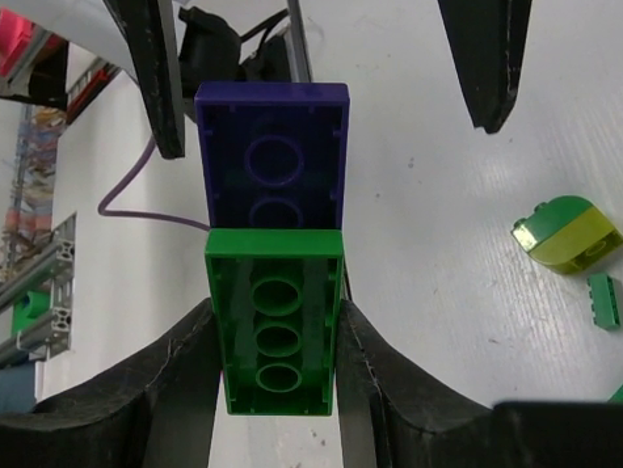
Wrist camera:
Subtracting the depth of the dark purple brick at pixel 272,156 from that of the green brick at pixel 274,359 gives 25 millimetres.
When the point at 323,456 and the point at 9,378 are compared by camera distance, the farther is the point at 9,378.
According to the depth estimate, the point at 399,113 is 468 millimetres from the camera.
